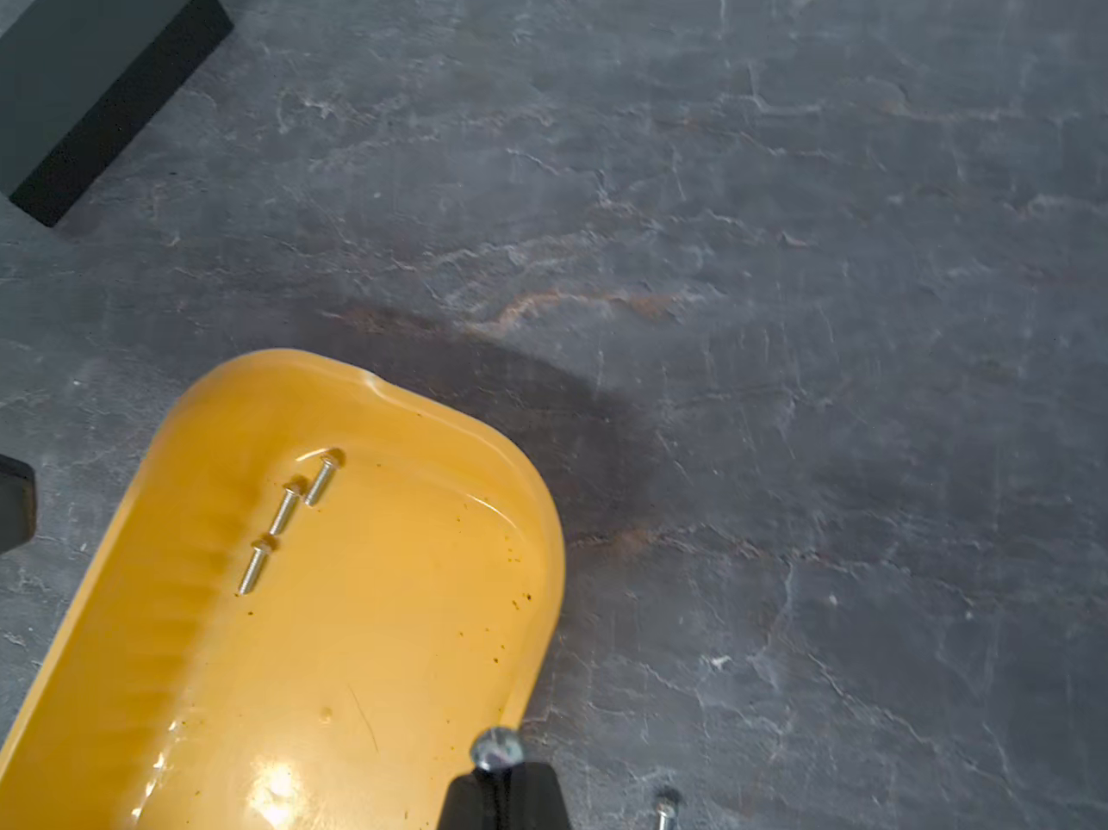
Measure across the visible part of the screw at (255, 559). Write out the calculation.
Actual size ~ 2.7 cm
Opposite edges: (239, 593), (267, 537)
Size in the image = sqrt((267 - 239)**2 + (593 - 537)**2) = 63 px
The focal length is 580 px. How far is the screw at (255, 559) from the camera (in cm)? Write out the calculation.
Depth = focal length * actual size / size in the image = 580 * 2.7 / 63 = 24.9 cm
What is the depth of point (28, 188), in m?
0.32
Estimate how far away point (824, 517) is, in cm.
22.9
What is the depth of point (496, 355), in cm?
27.0
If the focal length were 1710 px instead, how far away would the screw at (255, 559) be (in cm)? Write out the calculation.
Depth = focal length * actual size / size in the image = 1710 * 2.7 / 63 = 73.3 cm
